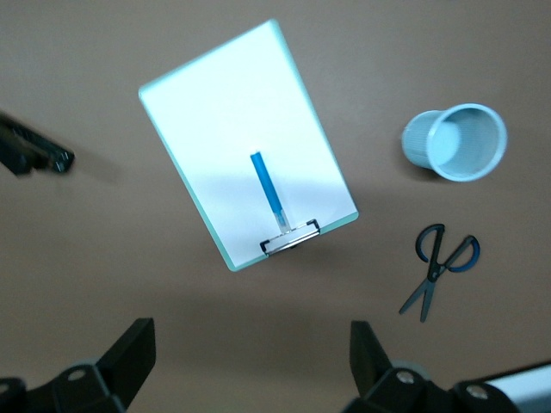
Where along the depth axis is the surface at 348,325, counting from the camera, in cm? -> 55.0 cm
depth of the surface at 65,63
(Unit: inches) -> 19.1 in
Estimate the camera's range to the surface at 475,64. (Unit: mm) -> 458 mm
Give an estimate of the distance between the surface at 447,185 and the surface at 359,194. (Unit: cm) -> 13.0 cm
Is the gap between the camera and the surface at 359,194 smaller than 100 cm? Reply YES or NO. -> YES
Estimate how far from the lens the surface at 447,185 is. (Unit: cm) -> 49.4 cm
